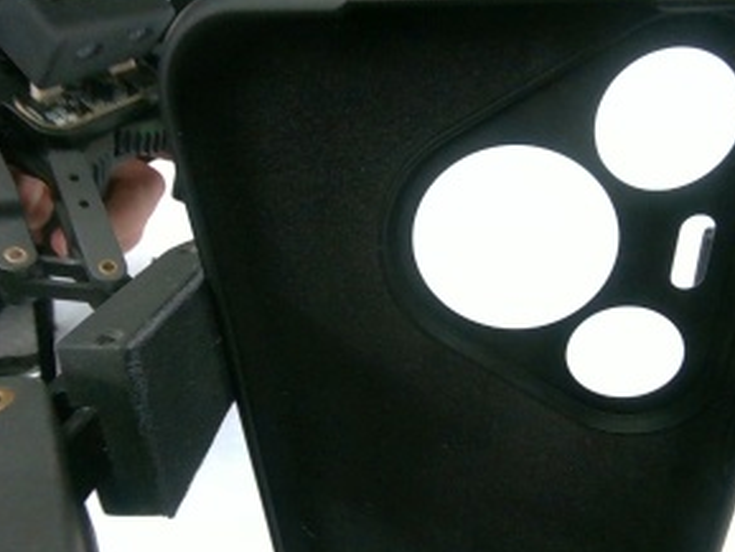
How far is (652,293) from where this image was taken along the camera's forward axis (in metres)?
0.073

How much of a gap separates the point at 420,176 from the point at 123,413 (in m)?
0.048

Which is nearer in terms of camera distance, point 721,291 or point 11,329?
point 721,291

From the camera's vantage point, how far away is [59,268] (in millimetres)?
174

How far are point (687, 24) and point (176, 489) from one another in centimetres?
8.7

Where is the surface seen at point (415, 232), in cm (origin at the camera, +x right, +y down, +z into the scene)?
(0.7, -0.6, 7.8)

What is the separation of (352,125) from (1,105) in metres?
0.158

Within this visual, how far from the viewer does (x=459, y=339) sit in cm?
8.1

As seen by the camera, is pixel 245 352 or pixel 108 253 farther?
pixel 108 253

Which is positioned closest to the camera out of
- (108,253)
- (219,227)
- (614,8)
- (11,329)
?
(614,8)

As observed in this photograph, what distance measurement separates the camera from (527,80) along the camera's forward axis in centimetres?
6.4

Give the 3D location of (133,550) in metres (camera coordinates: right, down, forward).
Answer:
(-0.106, 0.126, 0.268)

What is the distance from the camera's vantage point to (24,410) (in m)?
0.071

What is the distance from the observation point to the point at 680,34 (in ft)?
0.190

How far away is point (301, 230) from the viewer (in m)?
0.078

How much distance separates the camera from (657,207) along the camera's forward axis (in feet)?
0.226

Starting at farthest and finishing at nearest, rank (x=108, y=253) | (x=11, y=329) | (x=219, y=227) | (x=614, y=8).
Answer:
(x=11, y=329) → (x=108, y=253) → (x=219, y=227) → (x=614, y=8)

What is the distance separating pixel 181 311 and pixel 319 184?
2.6 cm

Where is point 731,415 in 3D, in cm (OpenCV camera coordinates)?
(5.4, 2.1, 7.6)

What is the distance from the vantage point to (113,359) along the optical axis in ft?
0.229

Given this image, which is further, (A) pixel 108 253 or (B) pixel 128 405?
(A) pixel 108 253

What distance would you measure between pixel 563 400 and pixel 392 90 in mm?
51

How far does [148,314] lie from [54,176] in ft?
0.441
